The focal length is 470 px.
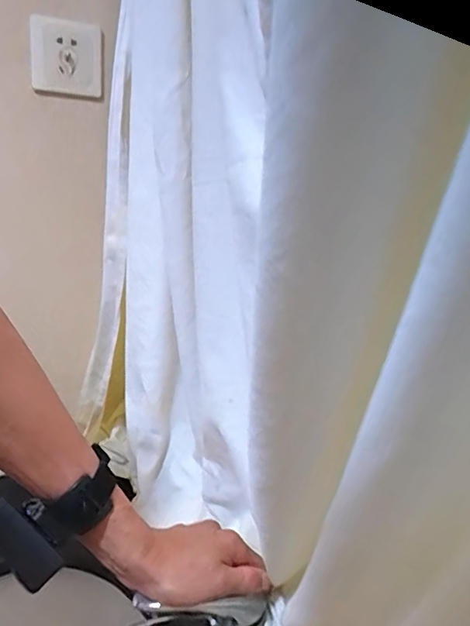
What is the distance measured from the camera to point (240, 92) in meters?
0.281

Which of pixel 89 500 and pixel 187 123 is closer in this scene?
pixel 89 500

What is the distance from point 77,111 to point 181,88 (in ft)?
0.800

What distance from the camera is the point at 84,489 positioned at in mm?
356

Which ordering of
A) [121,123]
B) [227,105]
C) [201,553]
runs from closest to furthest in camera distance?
[227,105] < [201,553] < [121,123]

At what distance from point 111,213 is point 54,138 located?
6.20 inches

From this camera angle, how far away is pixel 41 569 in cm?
35.2

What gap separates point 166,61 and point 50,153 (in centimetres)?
25.4

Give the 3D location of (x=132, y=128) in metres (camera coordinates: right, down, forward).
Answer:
(-0.108, -0.195, 0.498)

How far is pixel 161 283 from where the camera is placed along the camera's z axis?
50.4 centimetres

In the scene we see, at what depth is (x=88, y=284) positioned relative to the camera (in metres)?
0.641

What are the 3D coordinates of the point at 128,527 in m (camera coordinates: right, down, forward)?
(-0.083, 0.168, 0.369)

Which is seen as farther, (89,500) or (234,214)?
(89,500)

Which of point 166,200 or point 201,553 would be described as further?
point 166,200

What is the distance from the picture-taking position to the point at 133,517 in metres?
0.380

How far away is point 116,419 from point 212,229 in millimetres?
403

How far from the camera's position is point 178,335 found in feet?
1.648

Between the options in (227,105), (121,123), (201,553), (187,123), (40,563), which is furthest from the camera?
(121,123)

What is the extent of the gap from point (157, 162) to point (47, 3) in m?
0.288

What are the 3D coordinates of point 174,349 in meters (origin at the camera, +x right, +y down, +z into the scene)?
(-0.066, 0.040, 0.516)

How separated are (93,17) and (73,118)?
0.121 m

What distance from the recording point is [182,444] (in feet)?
1.843

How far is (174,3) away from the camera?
414mm
